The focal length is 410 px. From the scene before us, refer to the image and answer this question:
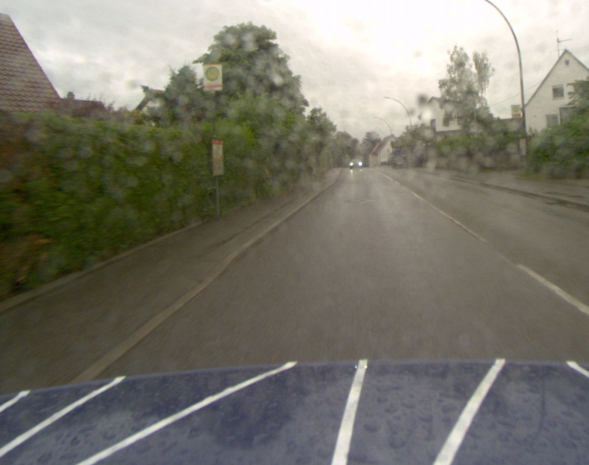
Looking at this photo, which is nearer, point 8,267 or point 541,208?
point 8,267

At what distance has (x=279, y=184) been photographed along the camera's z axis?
16.9 m

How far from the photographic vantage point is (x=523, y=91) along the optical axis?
1787 cm

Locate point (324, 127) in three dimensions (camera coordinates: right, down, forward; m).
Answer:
(2.27, -7.42, 28.09)

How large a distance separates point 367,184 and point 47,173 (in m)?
19.6

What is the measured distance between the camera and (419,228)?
884 cm

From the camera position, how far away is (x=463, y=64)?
4275cm

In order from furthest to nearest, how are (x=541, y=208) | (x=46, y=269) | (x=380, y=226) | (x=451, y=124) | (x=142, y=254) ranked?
(x=451, y=124) > (x=541, y=208) > (x=380, y=226) > (x=142, y=254) > (x=46, y=269)

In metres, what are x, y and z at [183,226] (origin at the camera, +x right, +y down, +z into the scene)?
(-2.10, -0.18, 8.76)

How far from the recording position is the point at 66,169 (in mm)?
5317

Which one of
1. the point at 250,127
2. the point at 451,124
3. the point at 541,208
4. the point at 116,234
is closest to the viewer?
the point at 116,234

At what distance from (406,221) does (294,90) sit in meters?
21.7

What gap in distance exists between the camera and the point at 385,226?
932 cm

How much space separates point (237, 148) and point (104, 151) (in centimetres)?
549

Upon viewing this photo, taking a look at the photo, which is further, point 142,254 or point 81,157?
point 142,254

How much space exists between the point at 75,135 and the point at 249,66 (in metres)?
23.6

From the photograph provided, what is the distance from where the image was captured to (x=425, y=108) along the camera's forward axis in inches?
2432

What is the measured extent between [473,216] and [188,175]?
22.4 ft

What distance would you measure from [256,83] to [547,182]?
20.4m

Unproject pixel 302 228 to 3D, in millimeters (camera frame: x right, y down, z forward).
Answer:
(276, -123, 9884)

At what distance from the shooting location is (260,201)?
573 inches

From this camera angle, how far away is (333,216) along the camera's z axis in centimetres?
1129

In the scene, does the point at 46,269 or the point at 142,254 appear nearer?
the point at 46,269
